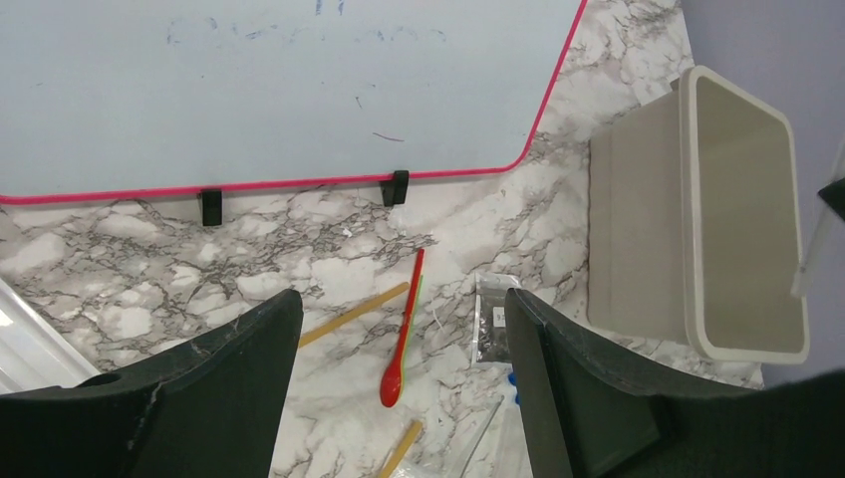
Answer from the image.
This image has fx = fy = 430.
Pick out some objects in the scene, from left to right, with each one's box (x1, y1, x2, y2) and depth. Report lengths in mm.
1. whiteboard: [0, 0, 583, 202], 245 mm
2. wooden stick: [298, 282, 410, 349], 355 mm
3. clear plastic packet: [330, 390, 427, 476], 371 mm
4. wooden stick: [379, 420, 422, 478], 389 mm
5. red plastic spoon: [380, 249, 424, 407], 378 mm
6. clear plastic packet: [471, 272, 521, 365], 437 mm
7. beige plastic bin: [588, 67, 809, 363], 387 mm

